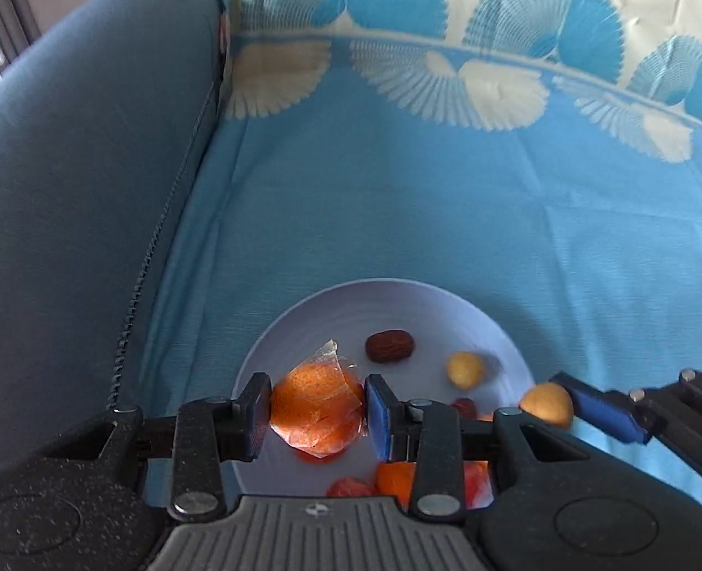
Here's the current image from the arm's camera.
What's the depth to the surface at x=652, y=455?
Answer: Approx. 24.3 centimetres.
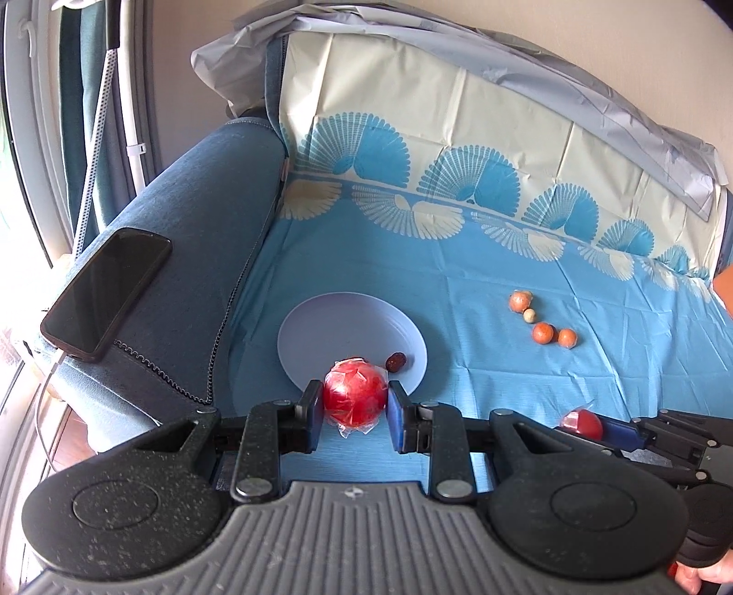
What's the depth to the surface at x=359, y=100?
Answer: Approx. 64.7 centimetres.
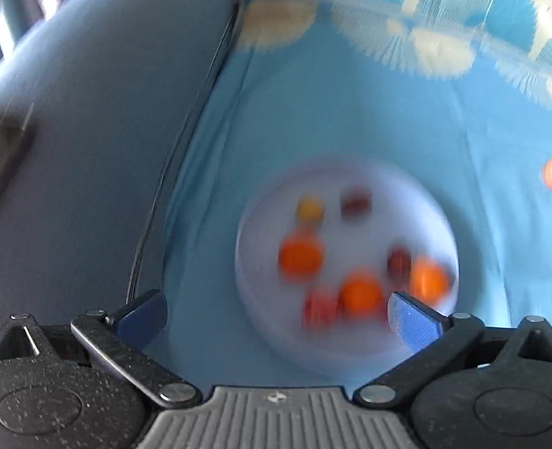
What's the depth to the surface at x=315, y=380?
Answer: Approx. 24.4 centimetres.
